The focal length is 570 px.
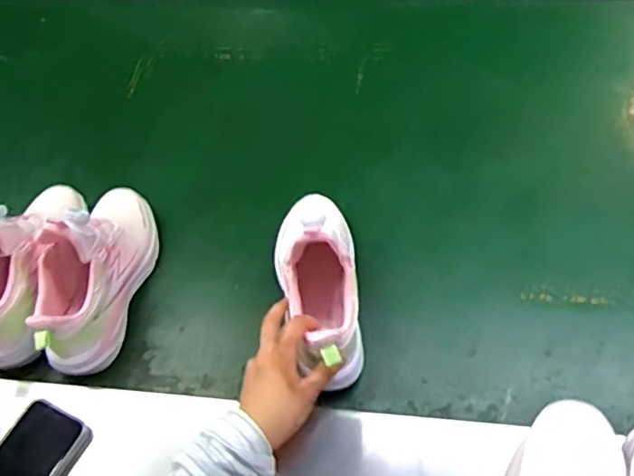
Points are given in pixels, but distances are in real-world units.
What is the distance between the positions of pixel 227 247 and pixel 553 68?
664 millimetres

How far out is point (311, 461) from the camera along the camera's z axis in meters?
0.562

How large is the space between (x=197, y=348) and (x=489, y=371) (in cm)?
33.0

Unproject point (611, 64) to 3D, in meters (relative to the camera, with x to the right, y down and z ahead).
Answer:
(0.496, -0.292, 0.962)

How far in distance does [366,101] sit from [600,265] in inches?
16.06

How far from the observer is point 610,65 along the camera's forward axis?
0.963 metres

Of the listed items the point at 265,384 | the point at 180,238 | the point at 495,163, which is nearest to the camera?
the point at 265,384

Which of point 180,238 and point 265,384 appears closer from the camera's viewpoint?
point 265,384

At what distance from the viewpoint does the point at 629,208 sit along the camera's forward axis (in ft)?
2.323

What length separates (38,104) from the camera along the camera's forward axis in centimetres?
103.5

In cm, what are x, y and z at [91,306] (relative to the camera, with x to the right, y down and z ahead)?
(-24.0, 7.3, 60.0)

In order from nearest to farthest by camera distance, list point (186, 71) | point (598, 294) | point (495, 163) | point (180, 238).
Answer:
point (598, 294) → point (180, 238) → point (495, 163) → point (186, 71)

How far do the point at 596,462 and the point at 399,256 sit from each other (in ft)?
1.069

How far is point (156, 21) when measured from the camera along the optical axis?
107.9 cm

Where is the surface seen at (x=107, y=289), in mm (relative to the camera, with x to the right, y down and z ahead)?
(-233, 57, 626)

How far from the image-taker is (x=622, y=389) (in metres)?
0.599

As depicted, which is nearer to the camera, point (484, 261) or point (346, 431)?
point (346, 431)

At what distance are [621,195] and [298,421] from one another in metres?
0.505

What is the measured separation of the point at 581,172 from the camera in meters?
0.780

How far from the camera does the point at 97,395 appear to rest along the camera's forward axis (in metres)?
0.609

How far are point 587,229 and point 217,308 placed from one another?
46.4 cm

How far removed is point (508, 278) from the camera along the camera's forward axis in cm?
69.2

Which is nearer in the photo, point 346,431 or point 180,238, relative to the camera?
point 346,431
